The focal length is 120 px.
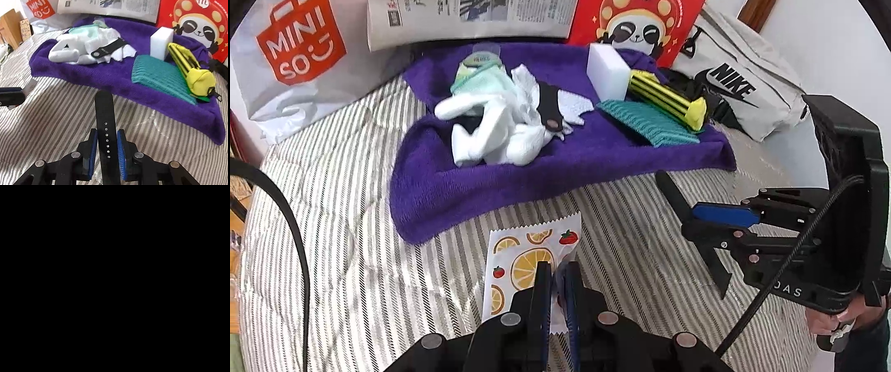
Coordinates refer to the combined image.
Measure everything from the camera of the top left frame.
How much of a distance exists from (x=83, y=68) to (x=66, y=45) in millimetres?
67

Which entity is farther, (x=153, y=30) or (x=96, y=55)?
(x=153, y=30)

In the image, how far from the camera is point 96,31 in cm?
22.7

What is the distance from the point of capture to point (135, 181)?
0.114 metres

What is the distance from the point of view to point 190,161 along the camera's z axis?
0.123 meters

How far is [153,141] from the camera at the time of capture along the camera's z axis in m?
0.144

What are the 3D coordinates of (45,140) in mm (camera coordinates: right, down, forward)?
(-100, 69, 141)

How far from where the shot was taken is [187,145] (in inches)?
5.38

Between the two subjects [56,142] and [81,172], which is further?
[56,142]

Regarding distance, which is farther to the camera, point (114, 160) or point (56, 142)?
point (56, 142)

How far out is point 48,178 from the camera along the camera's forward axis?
0.179 feet

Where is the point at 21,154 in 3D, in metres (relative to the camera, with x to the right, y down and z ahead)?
(-0.144, 0.094, 0.122)

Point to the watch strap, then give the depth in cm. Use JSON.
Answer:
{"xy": [106, 137], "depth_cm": 11.6}

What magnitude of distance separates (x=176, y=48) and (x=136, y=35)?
13.1 centimetres

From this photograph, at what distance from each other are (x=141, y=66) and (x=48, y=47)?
18.8 centimetres

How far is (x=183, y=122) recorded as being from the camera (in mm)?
155

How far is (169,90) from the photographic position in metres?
0.143
